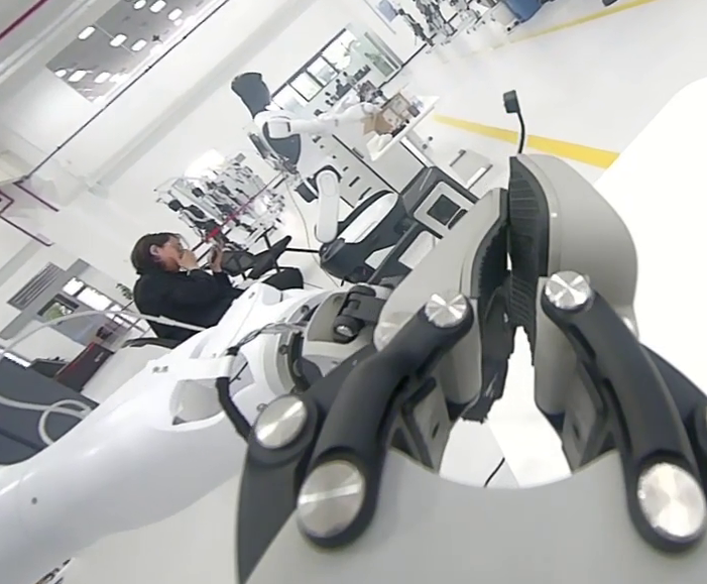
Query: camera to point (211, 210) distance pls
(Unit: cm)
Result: 604.7
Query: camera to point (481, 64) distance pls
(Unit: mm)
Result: 4461
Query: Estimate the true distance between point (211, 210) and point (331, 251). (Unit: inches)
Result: 136.4
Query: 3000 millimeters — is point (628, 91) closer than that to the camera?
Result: Yes.
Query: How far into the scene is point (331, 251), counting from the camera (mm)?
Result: 3001
